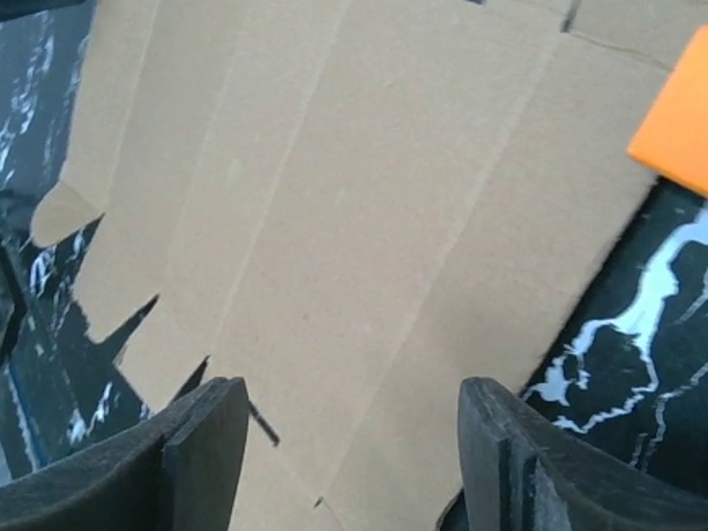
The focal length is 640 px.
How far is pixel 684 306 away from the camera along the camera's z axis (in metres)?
0.149

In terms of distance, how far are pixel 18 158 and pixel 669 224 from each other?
0.483m

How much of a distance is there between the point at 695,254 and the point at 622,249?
0.059 feet

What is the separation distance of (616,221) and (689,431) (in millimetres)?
55

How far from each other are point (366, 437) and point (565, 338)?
8.3cm

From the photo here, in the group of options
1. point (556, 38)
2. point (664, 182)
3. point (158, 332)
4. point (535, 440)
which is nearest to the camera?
point (535, 440)

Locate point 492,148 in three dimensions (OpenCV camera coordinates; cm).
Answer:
(4.1, -3.5, 19.2)

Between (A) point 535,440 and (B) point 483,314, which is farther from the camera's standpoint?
(B) point 483,314

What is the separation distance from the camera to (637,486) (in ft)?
0.263

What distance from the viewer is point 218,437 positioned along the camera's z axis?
12.3 centimetres

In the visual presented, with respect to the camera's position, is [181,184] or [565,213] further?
[181,184]

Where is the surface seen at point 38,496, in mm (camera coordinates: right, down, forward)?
(-39, 29, 79)

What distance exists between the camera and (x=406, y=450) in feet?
0.677

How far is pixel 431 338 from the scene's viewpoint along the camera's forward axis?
0.665 feet

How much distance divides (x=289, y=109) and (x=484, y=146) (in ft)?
0.322

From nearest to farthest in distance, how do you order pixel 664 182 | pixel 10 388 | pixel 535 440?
pixel 535 440, pixel 664 182, pixel 10 388

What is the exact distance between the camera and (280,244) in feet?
0.857

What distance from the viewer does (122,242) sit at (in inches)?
13.96

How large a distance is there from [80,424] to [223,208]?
0.196m

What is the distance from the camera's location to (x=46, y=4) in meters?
0.394

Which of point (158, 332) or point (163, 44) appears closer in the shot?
point (158, 332)

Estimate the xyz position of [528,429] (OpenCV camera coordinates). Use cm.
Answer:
(3.0, 2.8, 10.6)

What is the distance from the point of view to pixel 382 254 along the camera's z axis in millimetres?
221
